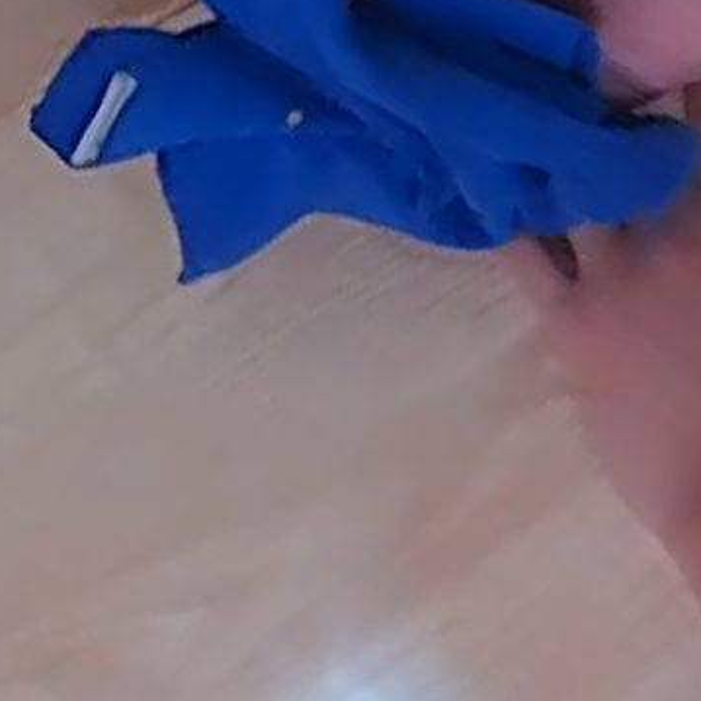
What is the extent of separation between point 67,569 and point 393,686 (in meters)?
0.10

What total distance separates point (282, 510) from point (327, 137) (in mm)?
119

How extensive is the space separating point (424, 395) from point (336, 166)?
0.09 m

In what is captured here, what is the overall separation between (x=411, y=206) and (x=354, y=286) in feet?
0.18

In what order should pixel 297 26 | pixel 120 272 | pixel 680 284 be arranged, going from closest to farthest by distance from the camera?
pixel 297 26, pixel 680 284, pixel 120 272

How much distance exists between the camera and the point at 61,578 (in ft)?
1.40

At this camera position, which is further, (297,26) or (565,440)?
(565,440)

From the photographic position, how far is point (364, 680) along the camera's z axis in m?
0.42

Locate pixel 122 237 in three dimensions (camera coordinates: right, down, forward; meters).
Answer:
(-0.070, -0.035, 0.445)

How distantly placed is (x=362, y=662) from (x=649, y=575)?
0.09 metres

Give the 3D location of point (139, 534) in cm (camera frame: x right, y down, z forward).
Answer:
(-6.1, 5.3, 42.5)

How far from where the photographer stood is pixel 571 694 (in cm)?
41.2

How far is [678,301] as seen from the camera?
0.40 m

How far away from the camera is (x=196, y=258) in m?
0.39

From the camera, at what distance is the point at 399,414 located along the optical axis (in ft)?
1.41

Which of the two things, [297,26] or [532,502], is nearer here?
[297,26]

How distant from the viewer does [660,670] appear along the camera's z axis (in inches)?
16.13

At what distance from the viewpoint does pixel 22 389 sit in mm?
439

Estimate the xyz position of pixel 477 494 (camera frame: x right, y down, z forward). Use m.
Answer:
(0.038, 0.043, 0.426)

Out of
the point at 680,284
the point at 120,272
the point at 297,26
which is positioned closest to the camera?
the point at 297,26

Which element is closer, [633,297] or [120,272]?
[633,297]

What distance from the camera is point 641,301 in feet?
1.32

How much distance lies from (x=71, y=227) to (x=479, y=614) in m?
0.17
